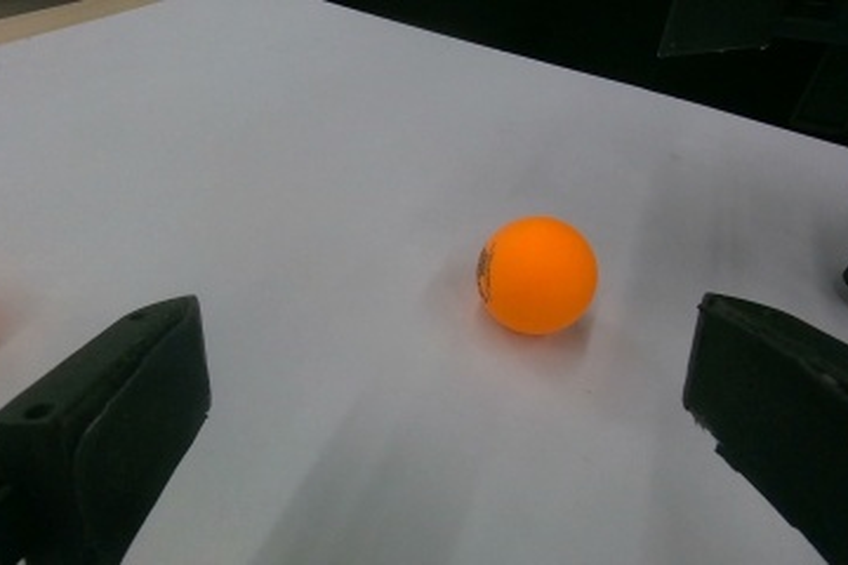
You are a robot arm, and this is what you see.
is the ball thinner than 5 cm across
Yes.
